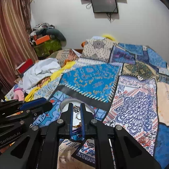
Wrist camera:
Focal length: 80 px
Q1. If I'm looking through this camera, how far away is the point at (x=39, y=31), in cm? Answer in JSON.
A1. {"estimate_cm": 113.4}

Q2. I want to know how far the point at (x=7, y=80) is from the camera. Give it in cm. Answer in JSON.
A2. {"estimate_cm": 102.1}

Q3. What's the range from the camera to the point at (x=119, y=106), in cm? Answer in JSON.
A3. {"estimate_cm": 21.4}

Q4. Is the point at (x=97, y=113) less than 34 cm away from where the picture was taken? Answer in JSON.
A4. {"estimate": true}

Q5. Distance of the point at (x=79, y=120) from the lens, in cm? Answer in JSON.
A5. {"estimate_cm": 18.8}

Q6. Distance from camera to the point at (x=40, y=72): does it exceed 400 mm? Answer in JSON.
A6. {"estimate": true}

